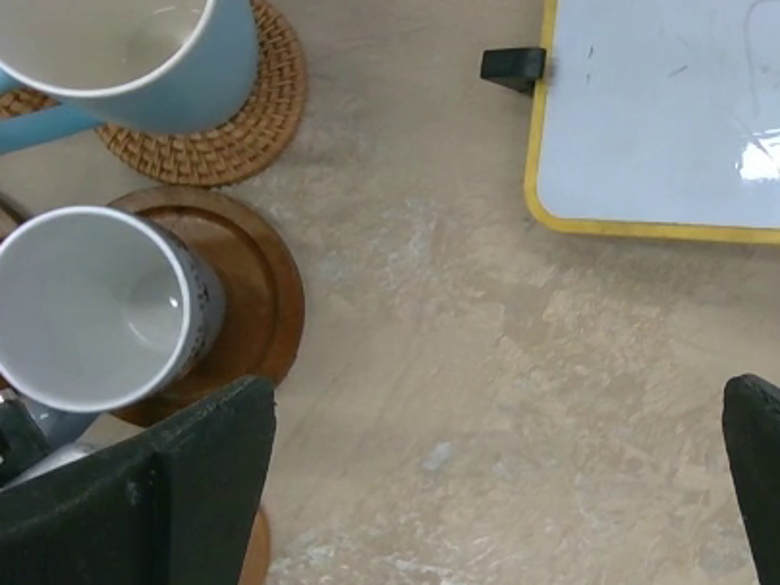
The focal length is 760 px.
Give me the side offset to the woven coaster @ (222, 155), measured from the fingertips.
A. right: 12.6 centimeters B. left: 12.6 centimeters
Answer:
B.
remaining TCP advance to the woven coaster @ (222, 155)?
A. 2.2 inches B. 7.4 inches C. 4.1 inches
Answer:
B.
